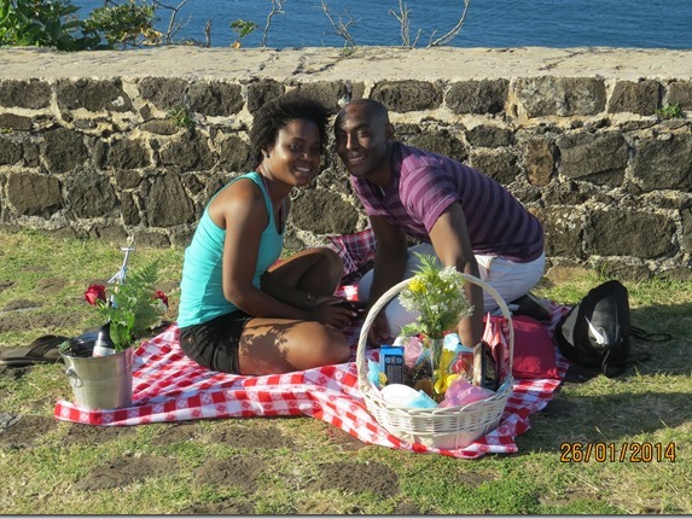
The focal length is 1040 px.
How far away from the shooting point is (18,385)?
4.40 metres

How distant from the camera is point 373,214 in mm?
4672

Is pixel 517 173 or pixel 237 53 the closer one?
pixel 517 173

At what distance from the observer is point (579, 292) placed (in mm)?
5329

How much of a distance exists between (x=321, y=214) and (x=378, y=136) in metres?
1.64

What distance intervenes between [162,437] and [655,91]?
9.74 ft

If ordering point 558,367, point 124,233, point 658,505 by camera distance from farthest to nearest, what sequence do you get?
point 124,233, point 558,367, point 658,505

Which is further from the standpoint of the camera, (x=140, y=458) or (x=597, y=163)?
(x=597, y=163)

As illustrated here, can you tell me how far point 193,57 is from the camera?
21.6ft

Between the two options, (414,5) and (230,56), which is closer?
(230,56)

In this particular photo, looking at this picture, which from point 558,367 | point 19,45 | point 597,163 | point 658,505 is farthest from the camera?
point 19,45

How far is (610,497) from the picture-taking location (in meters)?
3.34

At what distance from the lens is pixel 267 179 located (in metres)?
4.42

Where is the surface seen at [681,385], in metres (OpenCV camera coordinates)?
(1.35, 0.51, 4.19)

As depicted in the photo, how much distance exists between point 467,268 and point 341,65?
2.46m

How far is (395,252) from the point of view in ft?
15.7

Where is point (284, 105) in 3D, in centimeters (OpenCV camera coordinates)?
(-26, -65, 441)

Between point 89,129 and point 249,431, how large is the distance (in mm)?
2830

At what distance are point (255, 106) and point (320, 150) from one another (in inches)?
59.0

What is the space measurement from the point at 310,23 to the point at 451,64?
34.6ft

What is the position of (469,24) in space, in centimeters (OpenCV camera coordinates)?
(196, -373, 1652)

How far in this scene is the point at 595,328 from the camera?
14.3ft

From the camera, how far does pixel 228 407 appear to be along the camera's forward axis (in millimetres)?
4057
